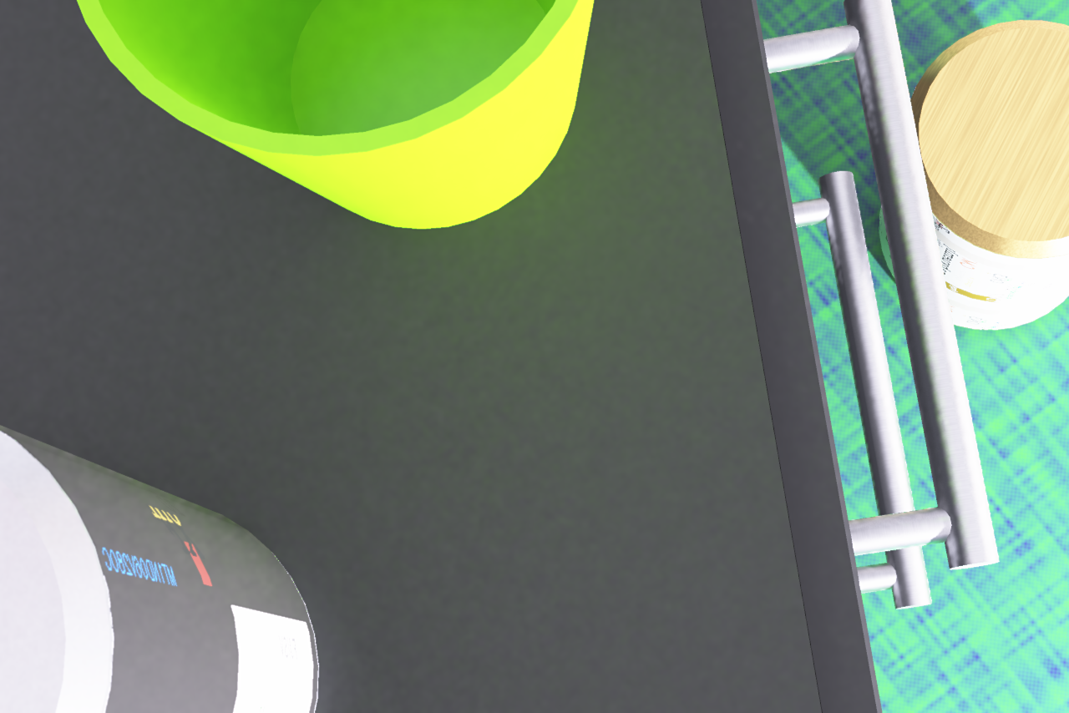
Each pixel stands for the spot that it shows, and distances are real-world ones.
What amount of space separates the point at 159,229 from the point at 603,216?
0.086 metres

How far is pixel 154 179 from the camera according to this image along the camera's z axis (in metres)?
0.361

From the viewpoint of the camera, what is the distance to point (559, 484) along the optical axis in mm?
341

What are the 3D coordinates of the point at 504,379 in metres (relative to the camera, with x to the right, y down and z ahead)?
(-0.006, 0.004, 0.346)

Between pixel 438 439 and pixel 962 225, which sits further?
pixel 962 225

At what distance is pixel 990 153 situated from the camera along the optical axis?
0.549 meters

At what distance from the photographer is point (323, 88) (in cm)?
35.7

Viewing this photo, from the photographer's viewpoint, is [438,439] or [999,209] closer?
[438,439]

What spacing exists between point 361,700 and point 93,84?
0.132 metres

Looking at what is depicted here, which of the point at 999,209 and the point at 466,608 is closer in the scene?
the point at 466,608

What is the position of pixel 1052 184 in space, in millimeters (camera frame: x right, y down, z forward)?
(152, -50, 545)

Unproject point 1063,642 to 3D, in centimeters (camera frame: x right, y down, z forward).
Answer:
(17.8, 9.6, 62.6)

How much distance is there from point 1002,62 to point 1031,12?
5.02 inches

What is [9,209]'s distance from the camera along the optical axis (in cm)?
36.3

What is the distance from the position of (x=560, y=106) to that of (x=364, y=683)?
11.0 cm

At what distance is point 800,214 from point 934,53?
0.130 metres

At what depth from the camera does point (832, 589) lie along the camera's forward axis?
35.1 centimetres

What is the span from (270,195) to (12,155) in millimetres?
53

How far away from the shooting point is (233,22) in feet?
1.090

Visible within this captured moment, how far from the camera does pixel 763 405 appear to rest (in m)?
0.340

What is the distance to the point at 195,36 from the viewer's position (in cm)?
31.4
